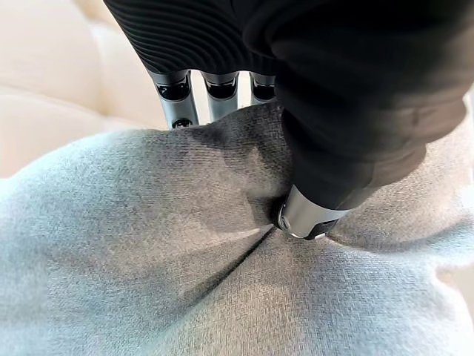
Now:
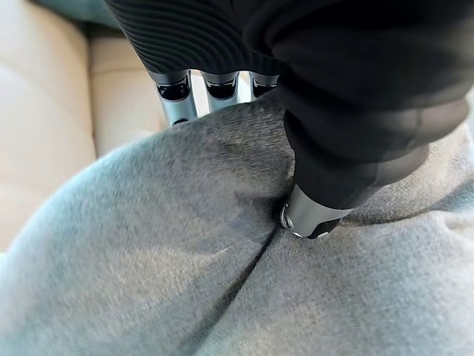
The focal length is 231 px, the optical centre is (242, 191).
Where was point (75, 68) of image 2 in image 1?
hidden
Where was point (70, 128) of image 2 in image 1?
hidden
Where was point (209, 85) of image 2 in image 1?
on the gripper
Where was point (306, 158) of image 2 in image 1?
on the gripper
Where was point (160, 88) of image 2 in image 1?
on the gripper
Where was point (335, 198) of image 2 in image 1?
on the gripper
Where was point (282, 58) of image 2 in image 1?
on the gripper
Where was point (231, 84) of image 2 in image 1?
on the gripper
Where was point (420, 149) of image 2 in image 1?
on the gripper
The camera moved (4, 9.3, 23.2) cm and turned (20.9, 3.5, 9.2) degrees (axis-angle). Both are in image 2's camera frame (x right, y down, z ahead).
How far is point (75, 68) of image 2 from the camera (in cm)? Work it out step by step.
Same point in image 1: hidden, so can't triangulate
Depth by eye ~ 53.4 cm
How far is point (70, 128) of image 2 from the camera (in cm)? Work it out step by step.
Same point in image 1: hidden, so can't triangulate
Depth by eye ~ 47.2 cm
